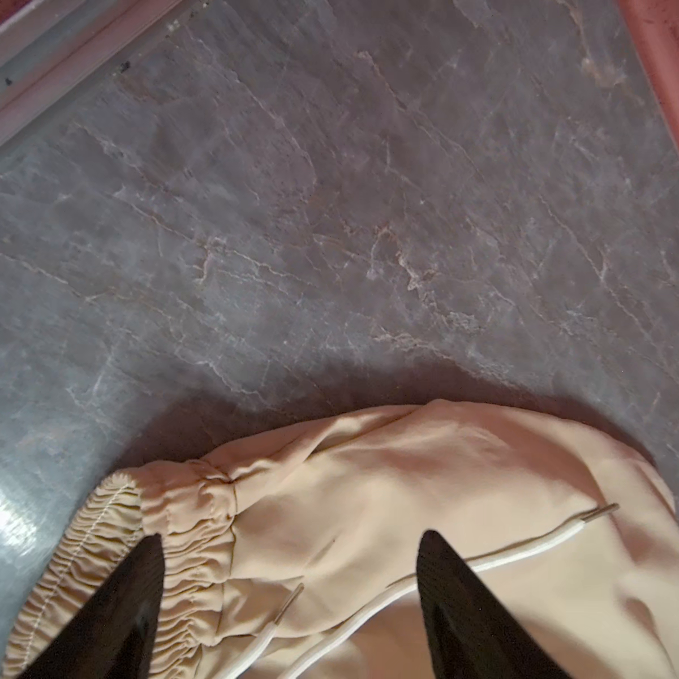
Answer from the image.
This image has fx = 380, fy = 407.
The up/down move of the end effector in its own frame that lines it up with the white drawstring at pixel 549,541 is 0.102 m down.
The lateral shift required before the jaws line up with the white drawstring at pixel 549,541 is 0.146 m to the right.
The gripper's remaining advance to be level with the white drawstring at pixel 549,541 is 0.079 m.
